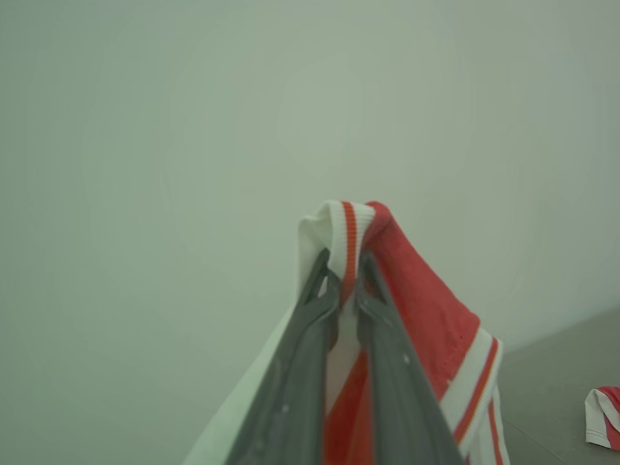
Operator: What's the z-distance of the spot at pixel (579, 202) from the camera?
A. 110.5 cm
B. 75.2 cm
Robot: B.
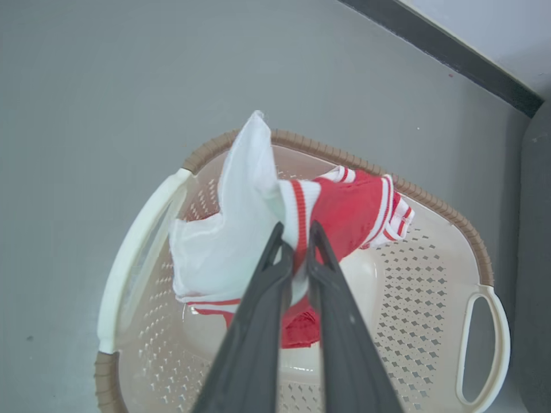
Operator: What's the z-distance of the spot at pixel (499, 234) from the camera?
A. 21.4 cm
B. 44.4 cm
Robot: B.
